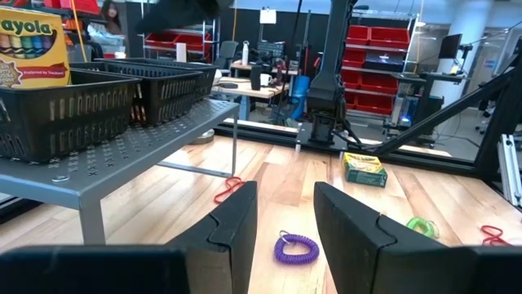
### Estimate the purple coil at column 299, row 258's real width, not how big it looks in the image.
Approx. 54mm

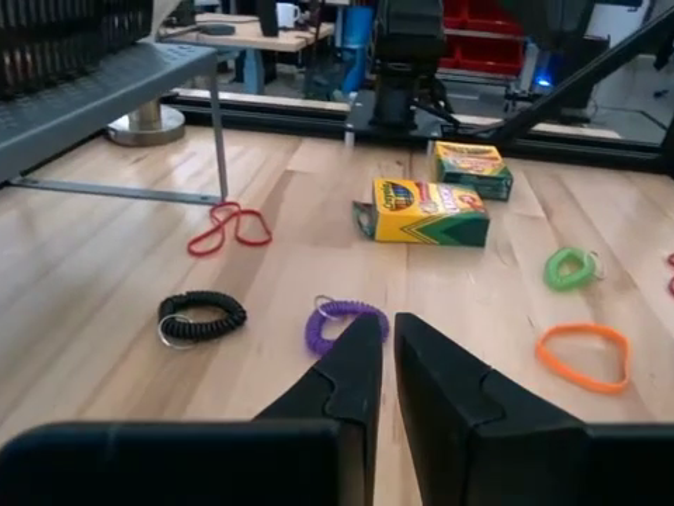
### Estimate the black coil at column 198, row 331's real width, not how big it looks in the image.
Approx. 54mm

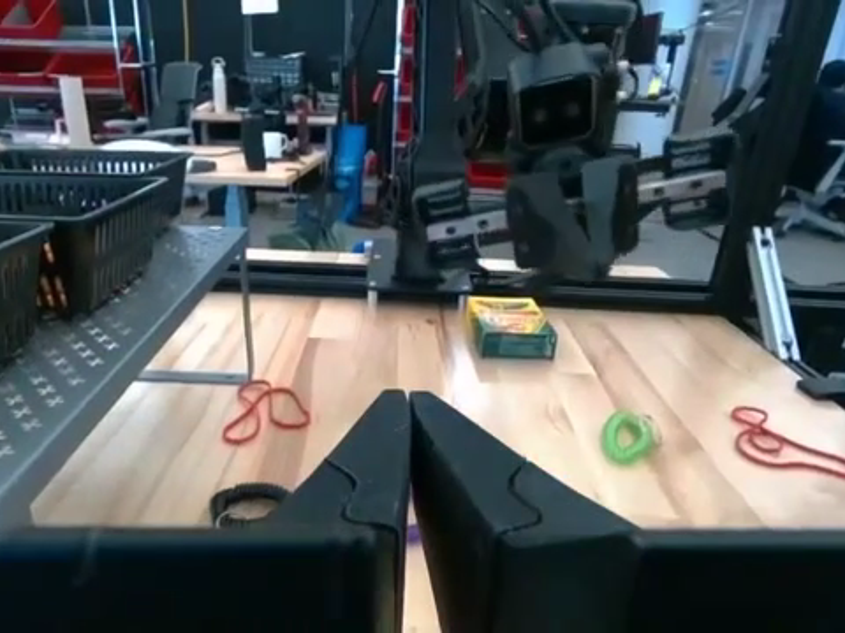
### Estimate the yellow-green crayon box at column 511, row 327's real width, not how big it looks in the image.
Approx. 81mm

